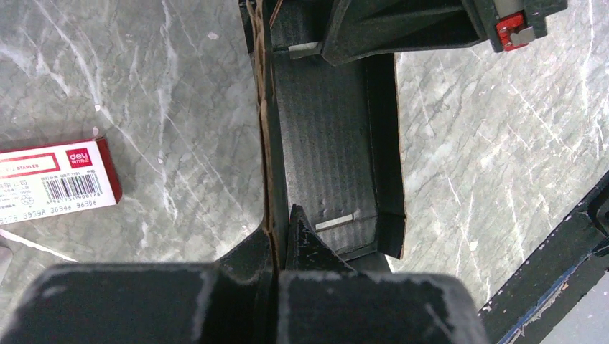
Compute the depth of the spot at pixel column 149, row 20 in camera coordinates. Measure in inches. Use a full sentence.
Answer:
Relative to the camera, the spot at pixel column 149, row 20 sits at a depth of 6.4 inches.
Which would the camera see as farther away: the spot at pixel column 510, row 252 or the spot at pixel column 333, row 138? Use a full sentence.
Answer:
Of the pair the spot at pixel column 510, row 252 and the spot at pixel column 333, row 138, the one farther out is the spot at pixel column 510, row 252.
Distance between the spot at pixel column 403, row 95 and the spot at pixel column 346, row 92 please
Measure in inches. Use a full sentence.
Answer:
Taking depth into account, the spot at pixel column 403, row 95 and the spot at pixel column 346, row 92 are 1.7 inches apart.
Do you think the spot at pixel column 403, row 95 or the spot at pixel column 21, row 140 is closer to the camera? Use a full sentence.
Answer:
For the spot at pixel column 403, row 95 versus the spot at pixel column 21, row 140, closer to the camera is the spot at pixel column 21, row 140.
